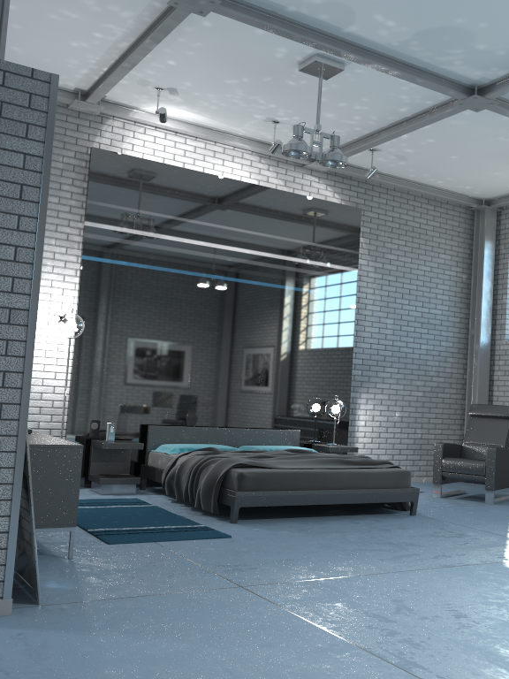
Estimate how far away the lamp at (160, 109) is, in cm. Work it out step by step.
Edge pixels: (159, 87), (161, 123)
Actual span ≈ 35.8 cm
Span in pixels = √((161 − 159)² + (123 − 87)²) = 36 px
Focal length ≈ 780 px
Distance from the camera = focal length × actual span ÷ span in pixels = 780 × 35.8 ÷ 36 = 775.7 cm
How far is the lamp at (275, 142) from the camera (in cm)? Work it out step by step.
Edge pixels: (275, 119), (274, 154)
Actual span ≈ 37.4 cm
Span in pixels = √((275 − 274)² + (154 − 119)²) = 35 px
Distance from the camera = focal length × actual span ÷ span in pixels = 780 × 37.4 ÷ 35 = 833.5 cm
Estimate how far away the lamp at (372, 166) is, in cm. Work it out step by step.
Edge pixels: (374, 147), (369, 178)
Actual span ≈ 36.9 cm
Span in pixels = √((374 − 369)² + (178 − 147)²) = 31 px
Distance from the camera = focal length × actual span ÷ span in pixels = 780 × 36.9 ÷ 31 = 928.5 cm
